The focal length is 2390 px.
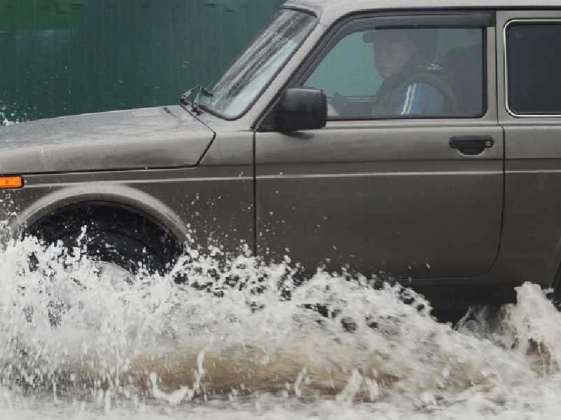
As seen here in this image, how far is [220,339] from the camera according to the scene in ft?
38.7

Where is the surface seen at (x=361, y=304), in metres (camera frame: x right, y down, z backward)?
(0.40, 0.46, -11.74)

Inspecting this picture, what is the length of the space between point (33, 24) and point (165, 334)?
33.3ft

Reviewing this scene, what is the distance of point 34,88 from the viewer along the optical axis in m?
21.4

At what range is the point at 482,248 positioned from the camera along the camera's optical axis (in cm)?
1184

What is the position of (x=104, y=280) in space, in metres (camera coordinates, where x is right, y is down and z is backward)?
(-0.84, 0.34, -11.37)

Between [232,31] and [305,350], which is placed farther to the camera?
[232,31]

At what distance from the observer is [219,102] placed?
1272 cm

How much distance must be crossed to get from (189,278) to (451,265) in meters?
1.35

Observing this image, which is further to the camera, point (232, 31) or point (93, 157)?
point (232, 31)

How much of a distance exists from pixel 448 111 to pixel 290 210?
40.5 inches

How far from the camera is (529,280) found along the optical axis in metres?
12.0

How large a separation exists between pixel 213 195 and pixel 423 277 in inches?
45.4

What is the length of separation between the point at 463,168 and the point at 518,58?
728 mm

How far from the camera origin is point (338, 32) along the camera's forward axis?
12.0 meters

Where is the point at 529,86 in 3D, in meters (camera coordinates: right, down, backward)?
(1.26, -0.63, -12.12)

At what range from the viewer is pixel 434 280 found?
39.0 feet

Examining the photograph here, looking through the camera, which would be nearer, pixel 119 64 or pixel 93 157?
pixel 93 157

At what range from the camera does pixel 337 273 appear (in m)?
11.7

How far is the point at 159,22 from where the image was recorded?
21663mm

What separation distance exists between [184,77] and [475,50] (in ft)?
32.0
